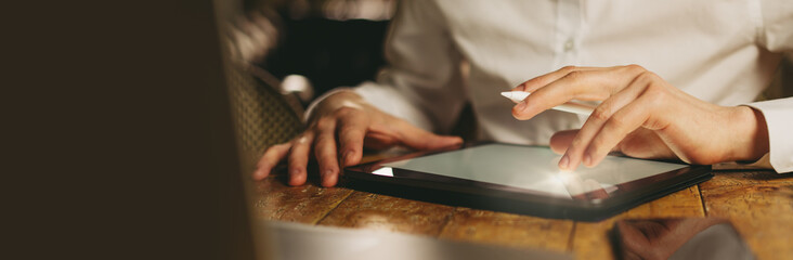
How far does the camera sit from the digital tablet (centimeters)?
About 45.7 centimetres.
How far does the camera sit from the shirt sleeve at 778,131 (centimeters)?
About 53.7 centimetres.
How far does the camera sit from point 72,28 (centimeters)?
About 23.9 centimetres.
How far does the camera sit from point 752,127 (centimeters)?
About 54.1 centimetres.
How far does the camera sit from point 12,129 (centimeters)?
About 24.7 centimetres.
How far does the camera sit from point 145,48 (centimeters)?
About 24.2 centimetres.
